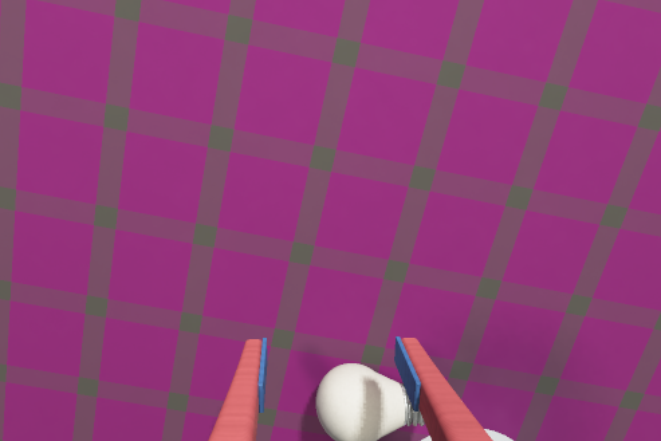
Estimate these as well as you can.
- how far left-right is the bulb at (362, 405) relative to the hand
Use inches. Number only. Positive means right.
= 0.4
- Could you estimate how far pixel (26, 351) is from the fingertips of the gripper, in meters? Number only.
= 0.101
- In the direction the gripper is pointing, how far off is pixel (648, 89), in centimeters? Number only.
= 2.9
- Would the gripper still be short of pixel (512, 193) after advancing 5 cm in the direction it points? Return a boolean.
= false
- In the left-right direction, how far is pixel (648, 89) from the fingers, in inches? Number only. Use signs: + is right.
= 3.5
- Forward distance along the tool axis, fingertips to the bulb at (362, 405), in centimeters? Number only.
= 0.8
